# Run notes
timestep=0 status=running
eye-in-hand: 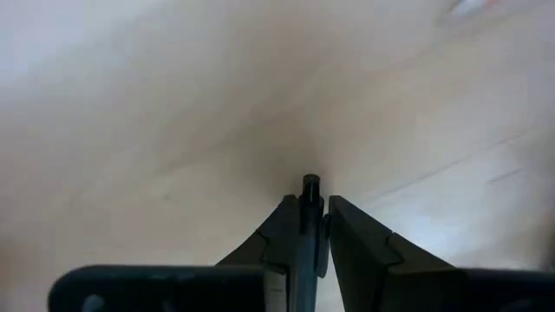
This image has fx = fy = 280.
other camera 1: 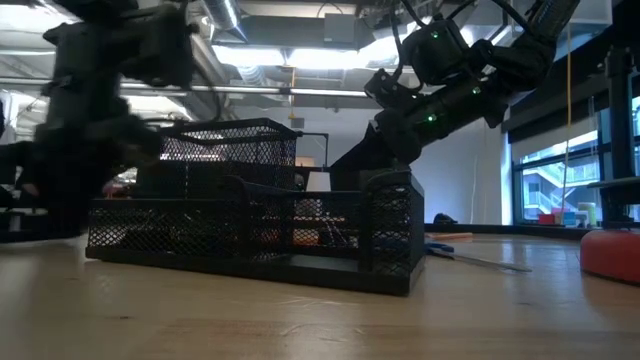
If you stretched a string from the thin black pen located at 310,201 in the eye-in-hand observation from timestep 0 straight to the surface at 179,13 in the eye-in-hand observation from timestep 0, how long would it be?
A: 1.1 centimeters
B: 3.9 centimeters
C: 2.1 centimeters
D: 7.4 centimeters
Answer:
D
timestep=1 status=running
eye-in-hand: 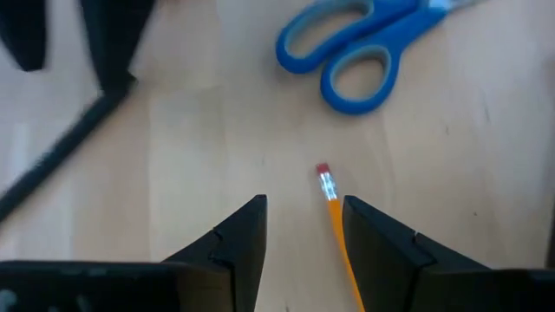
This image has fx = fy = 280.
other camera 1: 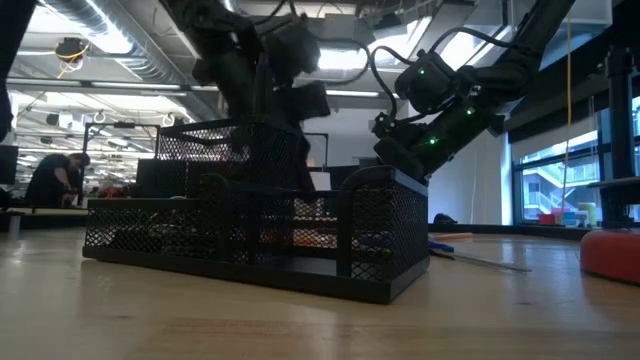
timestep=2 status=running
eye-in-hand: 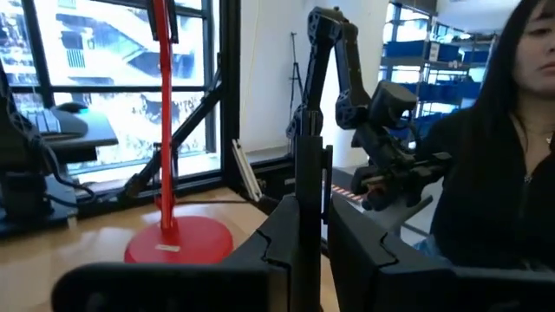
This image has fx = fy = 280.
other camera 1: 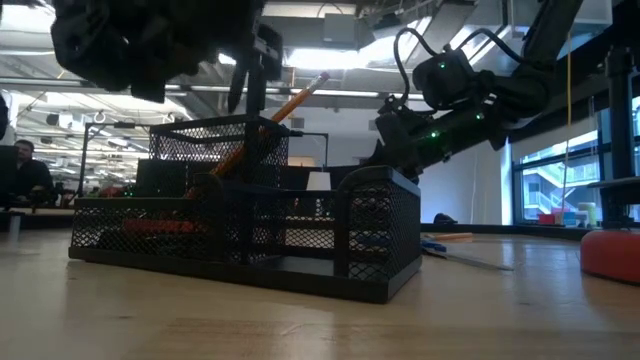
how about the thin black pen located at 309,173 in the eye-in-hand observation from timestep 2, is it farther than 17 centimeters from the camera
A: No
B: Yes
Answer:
A
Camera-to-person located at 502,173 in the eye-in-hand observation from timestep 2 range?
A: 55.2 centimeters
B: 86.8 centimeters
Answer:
A
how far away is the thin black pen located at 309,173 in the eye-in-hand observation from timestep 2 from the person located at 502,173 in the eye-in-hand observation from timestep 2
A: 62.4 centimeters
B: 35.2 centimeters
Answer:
A
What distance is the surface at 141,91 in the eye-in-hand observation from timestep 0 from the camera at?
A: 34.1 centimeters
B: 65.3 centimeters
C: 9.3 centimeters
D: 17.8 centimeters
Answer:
C
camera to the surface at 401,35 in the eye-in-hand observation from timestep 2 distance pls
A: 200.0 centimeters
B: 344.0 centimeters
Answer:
B
